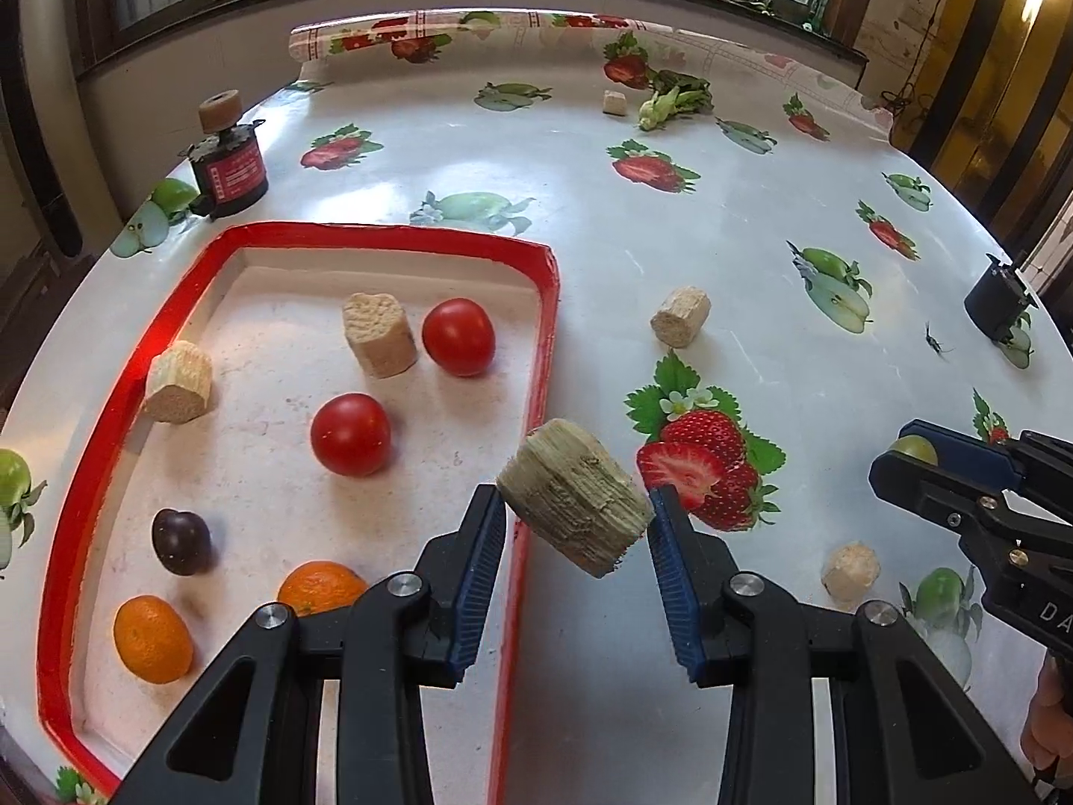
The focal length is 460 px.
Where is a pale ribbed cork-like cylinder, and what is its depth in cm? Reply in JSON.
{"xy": [573, 507], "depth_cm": 10.6}
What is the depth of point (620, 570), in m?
0.165
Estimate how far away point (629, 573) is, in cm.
16.4
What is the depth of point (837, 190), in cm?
40.9
